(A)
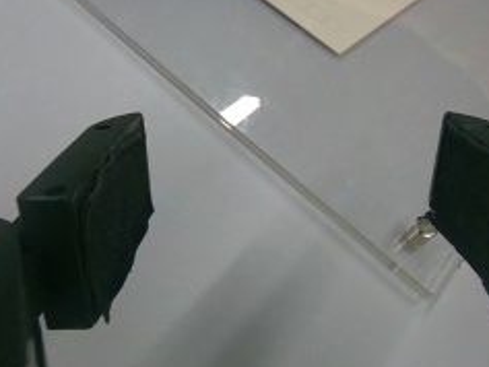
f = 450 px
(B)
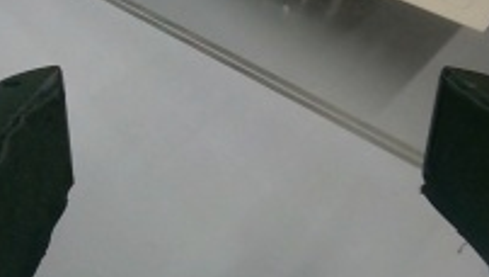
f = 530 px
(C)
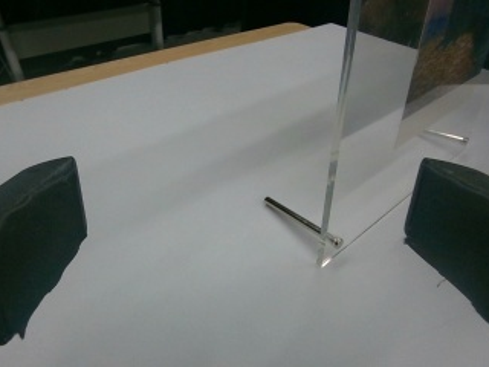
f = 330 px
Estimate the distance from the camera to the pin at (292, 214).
Approximately 26.1 cm
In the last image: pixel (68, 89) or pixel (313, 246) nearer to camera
Pixel (313, 246)
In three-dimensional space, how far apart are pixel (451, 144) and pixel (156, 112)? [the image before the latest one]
Approximately 11.0 cm
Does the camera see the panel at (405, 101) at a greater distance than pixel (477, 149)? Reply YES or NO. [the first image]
YES
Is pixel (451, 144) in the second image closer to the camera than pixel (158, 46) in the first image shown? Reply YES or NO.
YES
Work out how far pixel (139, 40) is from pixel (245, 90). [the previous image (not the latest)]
Approximately 4.7 cm
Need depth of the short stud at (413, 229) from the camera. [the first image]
Approximately 15.9 cm
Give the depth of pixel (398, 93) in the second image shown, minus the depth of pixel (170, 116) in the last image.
-15.3 cm
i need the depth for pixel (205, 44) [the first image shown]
Approximately 19.2 cm
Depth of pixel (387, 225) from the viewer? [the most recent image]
Approximately 26.9 cm
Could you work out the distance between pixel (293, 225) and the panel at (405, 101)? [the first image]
Approximately 8.4 cm
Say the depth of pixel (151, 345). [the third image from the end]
Approximately 12.6 cm
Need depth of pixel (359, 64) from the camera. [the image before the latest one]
Approximately 22.1 cm
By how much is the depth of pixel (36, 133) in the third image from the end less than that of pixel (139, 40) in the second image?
4.9 cm
